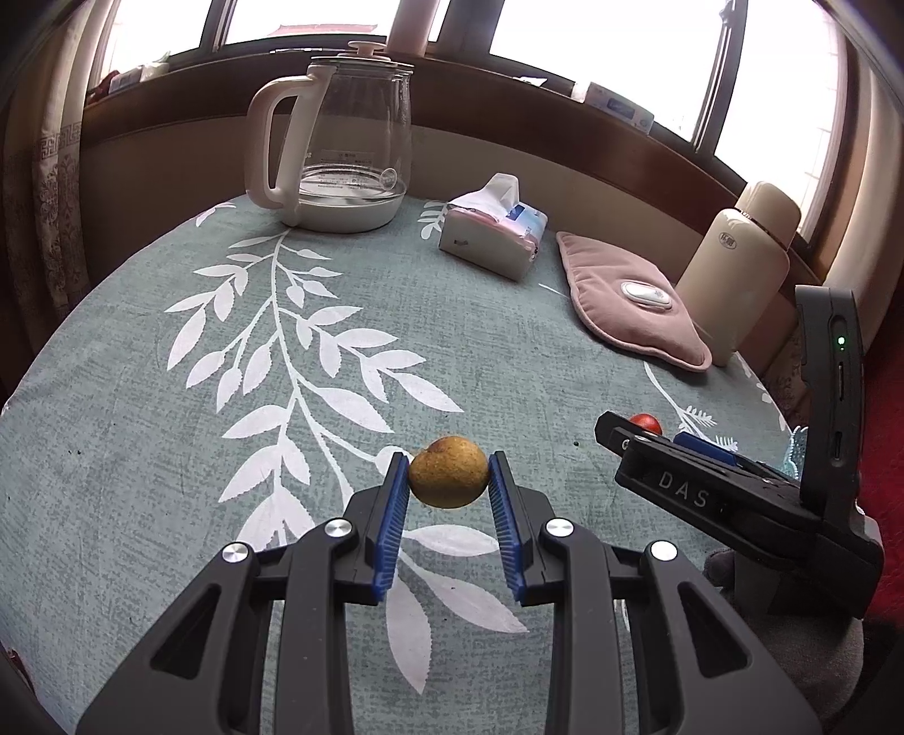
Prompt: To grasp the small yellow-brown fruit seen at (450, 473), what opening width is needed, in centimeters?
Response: Approx. 2.7 cm

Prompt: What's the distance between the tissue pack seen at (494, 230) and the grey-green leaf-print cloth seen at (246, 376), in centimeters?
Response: Approx. 25.2 cm

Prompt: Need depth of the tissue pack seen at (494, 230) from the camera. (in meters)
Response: Approx. 0.312 m

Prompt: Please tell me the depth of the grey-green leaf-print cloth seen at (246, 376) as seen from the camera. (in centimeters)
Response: Approx. 17.1 cm

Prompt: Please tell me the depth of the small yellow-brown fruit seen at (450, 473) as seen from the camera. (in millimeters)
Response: Approx. 109 mm

